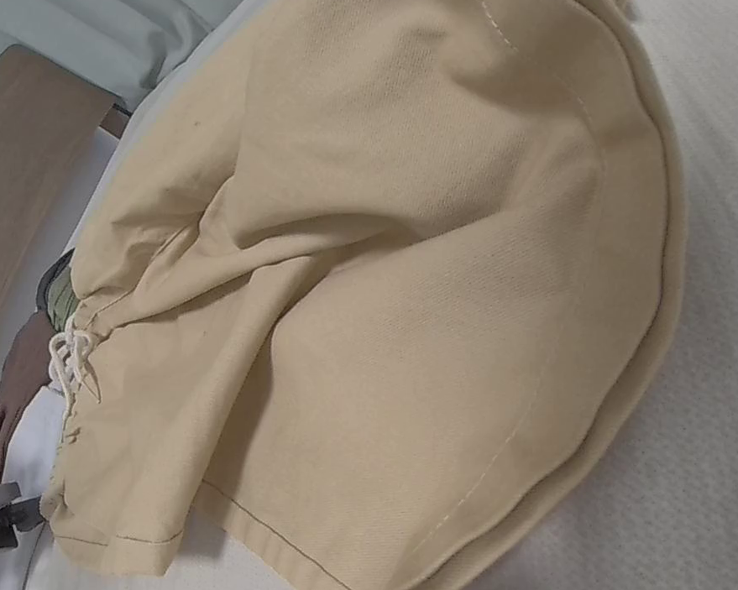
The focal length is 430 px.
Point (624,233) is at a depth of 0.082 m.
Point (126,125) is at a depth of 1.276 m.
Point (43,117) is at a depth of 1.063 m.
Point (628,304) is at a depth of 0.079 m.
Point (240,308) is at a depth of 0.167 m.
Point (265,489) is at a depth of 0.137 m.
